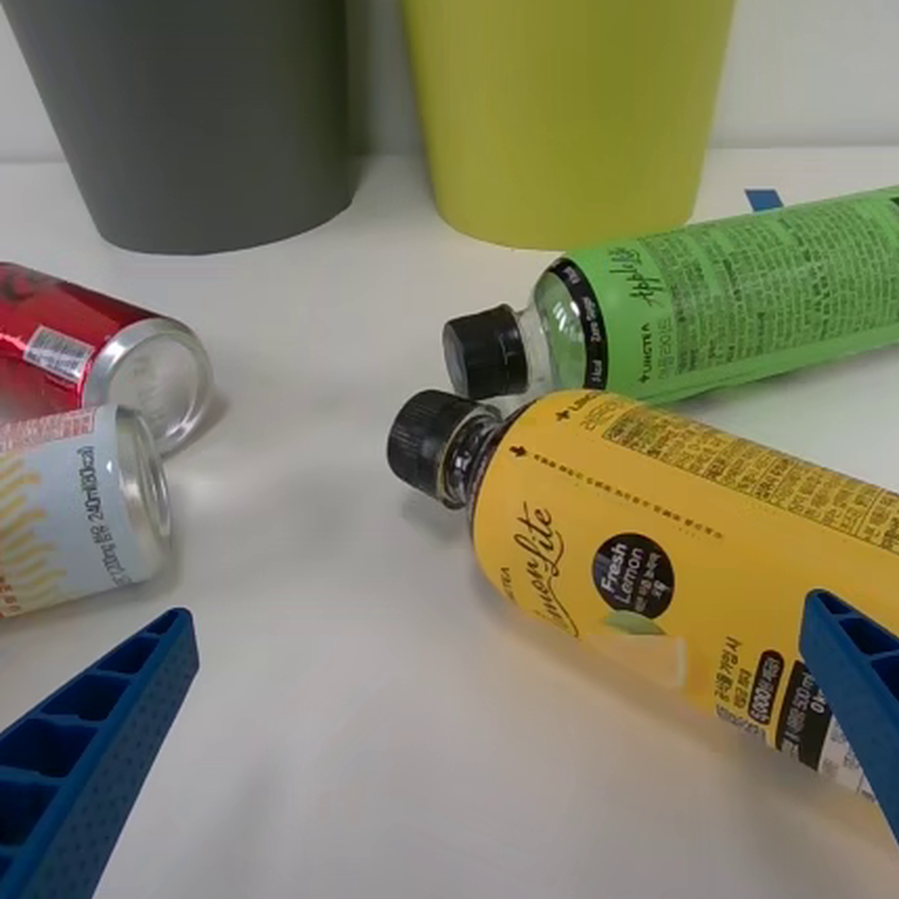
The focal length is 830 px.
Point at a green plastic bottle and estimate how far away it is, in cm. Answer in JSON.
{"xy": [768, 290], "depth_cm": 28.9}
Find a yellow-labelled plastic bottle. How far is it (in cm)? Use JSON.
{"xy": [711, 581], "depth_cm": 17.3}
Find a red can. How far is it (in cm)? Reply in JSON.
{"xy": [86, 340], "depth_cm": 28.0}
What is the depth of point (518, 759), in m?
0.197
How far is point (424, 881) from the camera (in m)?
0.174
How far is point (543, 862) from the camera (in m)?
0.177
